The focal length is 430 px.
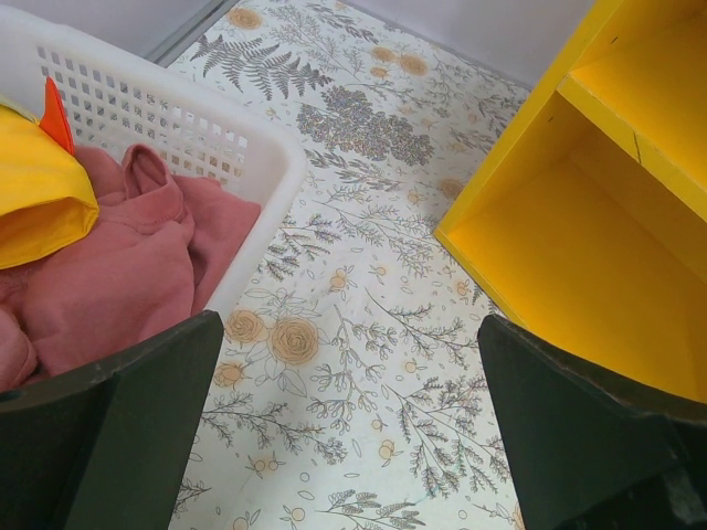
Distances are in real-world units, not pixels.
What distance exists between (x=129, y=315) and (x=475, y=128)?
444mm

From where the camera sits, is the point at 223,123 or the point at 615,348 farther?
the point at 615,348

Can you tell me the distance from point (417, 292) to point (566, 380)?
0.30 metres

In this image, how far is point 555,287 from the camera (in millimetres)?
412

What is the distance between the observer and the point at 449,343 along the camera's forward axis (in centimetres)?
36.9

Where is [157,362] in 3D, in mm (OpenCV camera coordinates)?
(-48, 22, 104)

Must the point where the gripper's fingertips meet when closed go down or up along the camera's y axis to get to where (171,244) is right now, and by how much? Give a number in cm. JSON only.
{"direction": "up", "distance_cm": 3.4}

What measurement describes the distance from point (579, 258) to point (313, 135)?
11.94 inches

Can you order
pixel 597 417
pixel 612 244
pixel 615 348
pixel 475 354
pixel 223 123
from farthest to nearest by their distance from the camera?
pixel 612 244, pixel 615 348, pixel 475 354, pixel 223 123, pixel 597 417

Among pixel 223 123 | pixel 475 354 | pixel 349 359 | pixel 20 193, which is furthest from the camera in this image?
pixel 475 354

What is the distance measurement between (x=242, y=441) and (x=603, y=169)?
0.47 metres

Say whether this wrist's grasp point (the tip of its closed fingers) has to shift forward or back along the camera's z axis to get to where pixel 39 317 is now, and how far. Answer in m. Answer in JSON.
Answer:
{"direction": "forward", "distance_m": 0.055}

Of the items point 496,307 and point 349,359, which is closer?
point 349,359

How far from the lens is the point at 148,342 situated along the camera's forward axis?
0.369 ft

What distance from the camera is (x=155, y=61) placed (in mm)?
469

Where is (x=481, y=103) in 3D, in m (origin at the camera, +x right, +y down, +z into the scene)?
(0.160, -0.216, 0.548)

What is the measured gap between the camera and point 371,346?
352 mm

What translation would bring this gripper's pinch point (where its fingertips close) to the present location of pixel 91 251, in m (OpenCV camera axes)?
(-0.138, -0.029, 0.078)

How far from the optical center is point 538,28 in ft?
1.80

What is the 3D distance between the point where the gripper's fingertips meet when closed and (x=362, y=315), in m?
0.22

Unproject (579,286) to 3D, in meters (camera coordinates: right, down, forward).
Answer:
(0.220, 0.015, 0.420)

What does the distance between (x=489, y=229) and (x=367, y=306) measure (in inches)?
6.11

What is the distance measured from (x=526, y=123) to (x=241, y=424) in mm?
286

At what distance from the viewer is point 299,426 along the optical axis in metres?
0.31

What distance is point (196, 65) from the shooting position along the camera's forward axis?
1.506 feet

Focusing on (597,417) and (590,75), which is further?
(590,75)

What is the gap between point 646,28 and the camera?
0.28m
